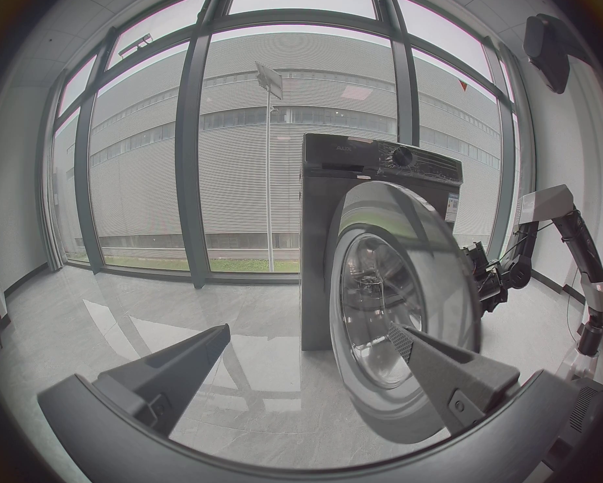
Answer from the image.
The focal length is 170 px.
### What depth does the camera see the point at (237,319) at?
That's 0.859 metres.

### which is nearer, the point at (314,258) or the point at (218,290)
It looks like the point at (314,258) is nearer.

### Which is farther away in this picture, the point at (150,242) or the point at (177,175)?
The point at (150,242) is more distant.

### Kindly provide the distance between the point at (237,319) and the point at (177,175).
Just about 0.943 metres.

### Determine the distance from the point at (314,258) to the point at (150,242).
Best guess: 1.470 metres.

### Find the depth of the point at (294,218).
1.144 metres or so.

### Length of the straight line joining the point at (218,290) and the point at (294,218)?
Around 0.751 metres.

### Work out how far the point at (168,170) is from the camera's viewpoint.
Maybe 0.993 metres.

